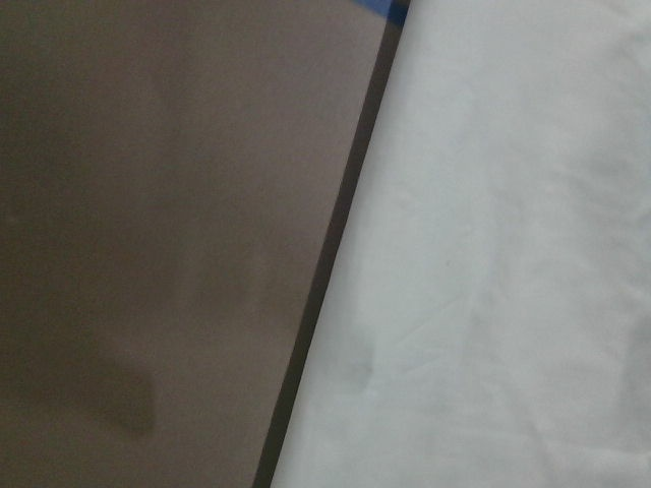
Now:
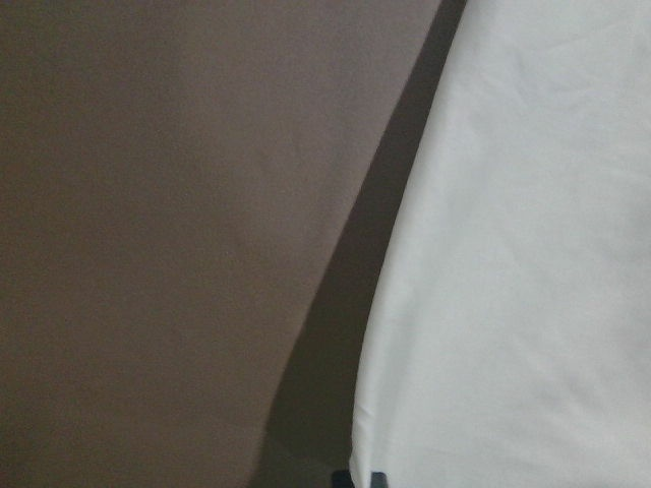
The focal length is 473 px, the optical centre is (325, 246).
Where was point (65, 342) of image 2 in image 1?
out of view
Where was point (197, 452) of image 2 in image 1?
out of view
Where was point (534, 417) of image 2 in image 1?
out of view
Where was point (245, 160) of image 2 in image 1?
out of view
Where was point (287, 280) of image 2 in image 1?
out of view
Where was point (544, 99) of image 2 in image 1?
[400, 383]
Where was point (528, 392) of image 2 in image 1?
out of view
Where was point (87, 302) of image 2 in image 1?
out of view
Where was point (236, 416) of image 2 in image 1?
out of view
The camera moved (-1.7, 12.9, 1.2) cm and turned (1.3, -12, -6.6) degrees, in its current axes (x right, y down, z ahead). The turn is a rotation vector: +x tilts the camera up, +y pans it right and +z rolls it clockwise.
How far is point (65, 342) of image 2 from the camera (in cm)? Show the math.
In image 1: out of view, so can't triangulate
Estimated depth ≈ 16.1 cm
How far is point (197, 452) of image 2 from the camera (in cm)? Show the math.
In image 1: out of view, so can't triangulate
Estimated depth ≈ 16.9 cm
